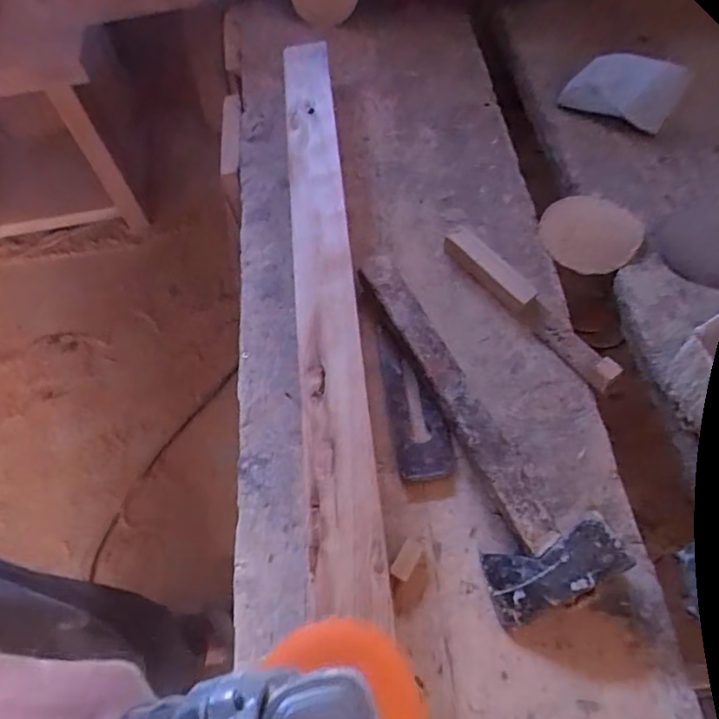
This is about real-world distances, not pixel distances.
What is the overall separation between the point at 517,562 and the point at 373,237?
13.46 inches

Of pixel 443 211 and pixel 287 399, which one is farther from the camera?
pixel 443 211

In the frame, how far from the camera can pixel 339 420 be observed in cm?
40.6

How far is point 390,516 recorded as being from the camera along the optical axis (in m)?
0.424

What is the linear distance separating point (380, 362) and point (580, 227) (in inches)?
9.49

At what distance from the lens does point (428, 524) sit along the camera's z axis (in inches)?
16.57

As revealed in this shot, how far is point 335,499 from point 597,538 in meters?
0.178

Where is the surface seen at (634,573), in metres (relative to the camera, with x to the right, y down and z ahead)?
(0.196, 0.153, 0.394)

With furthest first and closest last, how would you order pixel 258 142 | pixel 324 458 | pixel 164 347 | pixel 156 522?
pixel 164 347 > pixel 156 522 > pixel 258 142 > pixel 324 458

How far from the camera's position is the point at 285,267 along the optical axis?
56.8 cm

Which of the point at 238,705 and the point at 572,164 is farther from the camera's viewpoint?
the point at 572,164

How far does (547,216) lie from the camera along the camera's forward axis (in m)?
0.557

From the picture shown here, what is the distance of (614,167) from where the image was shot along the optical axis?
584 millimetres

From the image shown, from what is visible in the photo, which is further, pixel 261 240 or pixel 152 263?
pixel 152 263

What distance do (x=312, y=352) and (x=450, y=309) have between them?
0.157 m

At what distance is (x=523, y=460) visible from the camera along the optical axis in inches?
17.30

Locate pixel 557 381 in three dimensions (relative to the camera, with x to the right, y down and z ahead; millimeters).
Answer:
(170, 19, 473)

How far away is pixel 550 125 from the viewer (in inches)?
24.41

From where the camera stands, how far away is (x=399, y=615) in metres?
0.390

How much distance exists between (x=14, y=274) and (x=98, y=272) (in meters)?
0.240

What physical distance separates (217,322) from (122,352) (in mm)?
243

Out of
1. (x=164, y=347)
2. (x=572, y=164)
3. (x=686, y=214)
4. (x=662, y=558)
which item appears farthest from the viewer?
(x=164, y=347)

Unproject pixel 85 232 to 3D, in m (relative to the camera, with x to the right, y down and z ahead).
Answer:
(-0.790, -0.367, 1.589)
